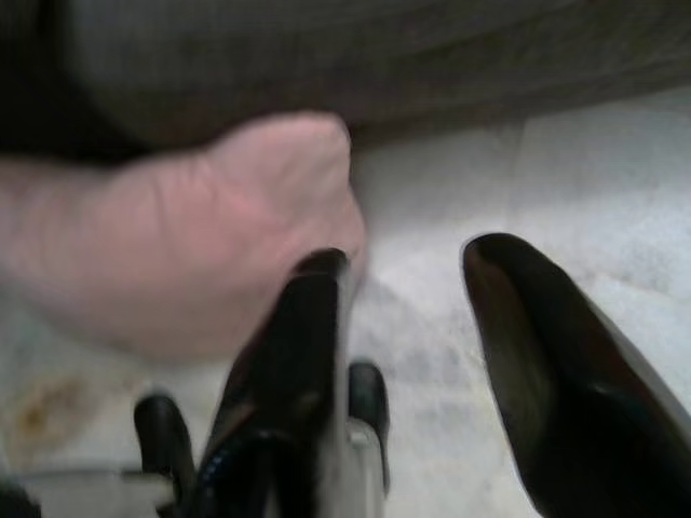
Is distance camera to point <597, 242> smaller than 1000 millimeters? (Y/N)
Y
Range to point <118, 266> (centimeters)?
about 41 centimeters
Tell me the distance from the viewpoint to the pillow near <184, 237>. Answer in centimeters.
about 41 centimeters
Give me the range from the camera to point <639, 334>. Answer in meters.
about 0.62 meters
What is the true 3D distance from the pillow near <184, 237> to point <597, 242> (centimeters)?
about 58 centimeters
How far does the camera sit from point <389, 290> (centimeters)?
about 65 centimeters
